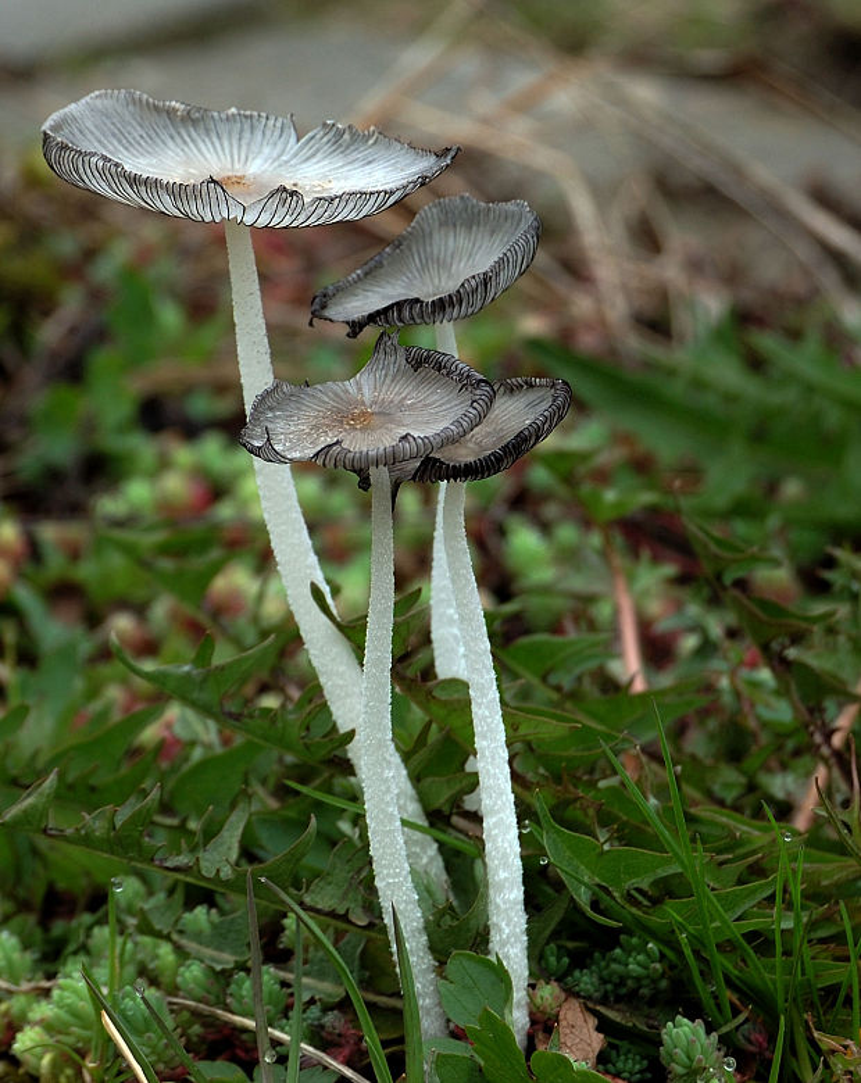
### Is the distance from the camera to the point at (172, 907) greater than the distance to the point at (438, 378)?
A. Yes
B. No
A

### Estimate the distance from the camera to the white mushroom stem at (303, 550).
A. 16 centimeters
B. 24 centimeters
B

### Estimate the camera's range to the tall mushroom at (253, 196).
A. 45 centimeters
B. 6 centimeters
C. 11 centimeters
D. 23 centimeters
D

